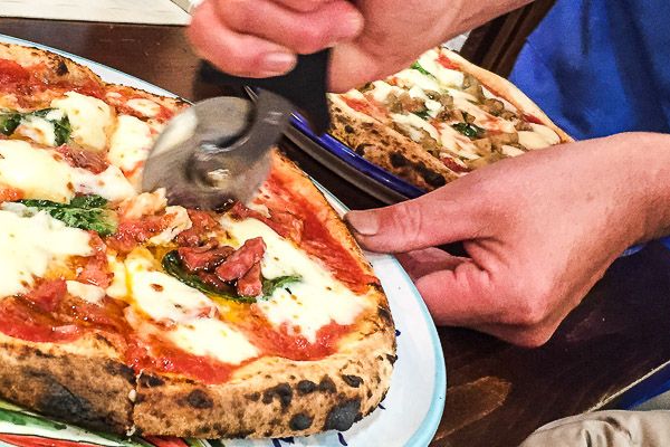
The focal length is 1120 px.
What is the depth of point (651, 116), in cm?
74.6
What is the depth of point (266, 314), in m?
0.413
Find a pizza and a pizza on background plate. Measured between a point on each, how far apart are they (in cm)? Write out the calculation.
Pizza: pixel (47, 240), depth ~ 38.9 cm
Pizza on background plate: pixel (439, 121), depth ~ 72.6 cm
Gap across the image ~ 21.5 cm
Depth gap = 72.6 - 38.9 = 33.7 cm
Straight-line distance = sqrt(gap across the image**2 + depth gap**2) = sqrt(21.5**2 + 33.7**2) = 40.0 cm
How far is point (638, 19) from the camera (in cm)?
74.9
